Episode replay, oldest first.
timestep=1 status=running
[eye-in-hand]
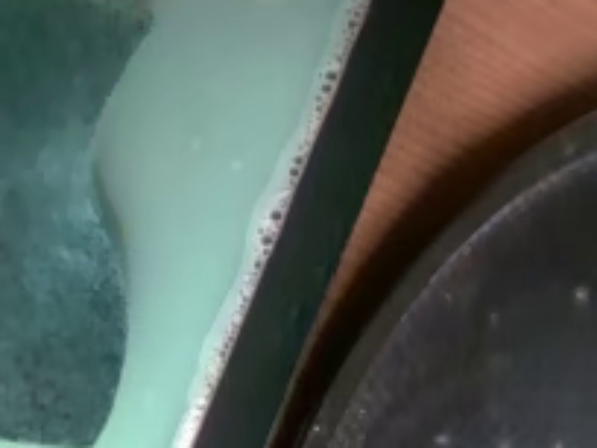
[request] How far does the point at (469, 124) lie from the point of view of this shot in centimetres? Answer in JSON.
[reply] {"answer_cm": 30.0}
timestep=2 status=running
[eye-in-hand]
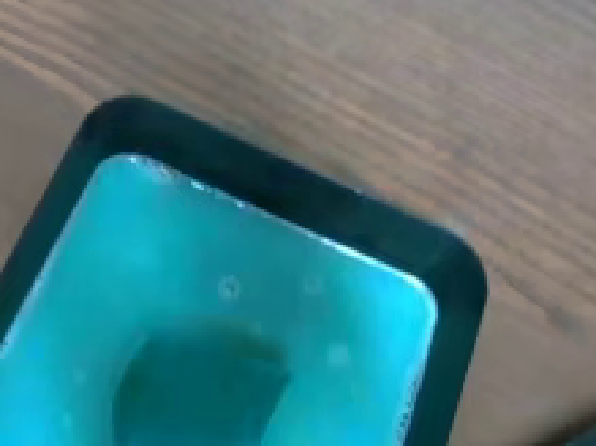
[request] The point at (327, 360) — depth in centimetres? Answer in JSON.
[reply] {"answer_cm": 38.8}
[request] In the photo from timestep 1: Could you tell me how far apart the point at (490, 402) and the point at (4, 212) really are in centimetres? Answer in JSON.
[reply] {"answer_cm": 16.3}
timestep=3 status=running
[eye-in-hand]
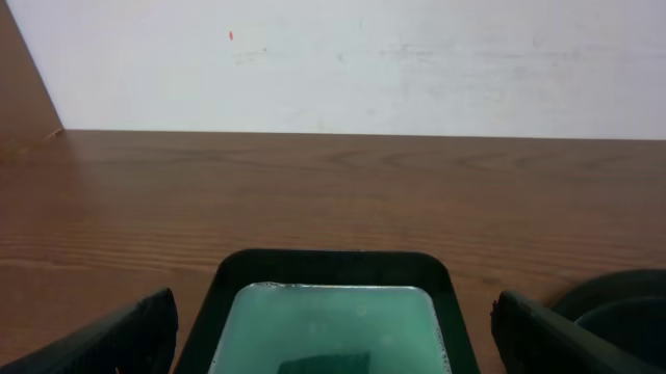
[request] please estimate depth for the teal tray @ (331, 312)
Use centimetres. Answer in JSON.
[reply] {"answer_cm": 28.1}
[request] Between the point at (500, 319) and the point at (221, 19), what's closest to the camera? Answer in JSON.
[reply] {"answer": "point at (500, 319)"}
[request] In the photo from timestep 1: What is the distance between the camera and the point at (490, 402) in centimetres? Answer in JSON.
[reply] {"answer_cm": 30.3}
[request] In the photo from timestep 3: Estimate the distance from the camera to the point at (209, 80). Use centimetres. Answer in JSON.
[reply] {"answer_cm": 57.4}
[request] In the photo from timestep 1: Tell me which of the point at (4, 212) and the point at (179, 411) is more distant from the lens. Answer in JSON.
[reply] {"answer": "point at (179, 411)"}
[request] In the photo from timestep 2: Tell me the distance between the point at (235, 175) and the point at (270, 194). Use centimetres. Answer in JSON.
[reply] {"answer_cm": 1.8}
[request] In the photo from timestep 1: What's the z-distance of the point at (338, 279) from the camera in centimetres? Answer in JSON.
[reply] {"answer_cm": 28.7}
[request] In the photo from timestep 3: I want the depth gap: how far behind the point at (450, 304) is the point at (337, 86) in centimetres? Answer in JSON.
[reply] {"answer_cm": 29.8}
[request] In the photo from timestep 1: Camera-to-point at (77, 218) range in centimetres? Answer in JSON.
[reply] {"answer_cm": 23.2}
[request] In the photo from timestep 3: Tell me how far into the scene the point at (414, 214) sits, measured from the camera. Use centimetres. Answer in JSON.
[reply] {"answer_cm": 40.7}
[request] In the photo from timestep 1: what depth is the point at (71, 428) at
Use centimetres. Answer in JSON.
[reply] {"answer_cm": 23.1}
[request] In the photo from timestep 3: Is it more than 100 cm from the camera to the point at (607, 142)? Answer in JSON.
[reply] {"answer": false}
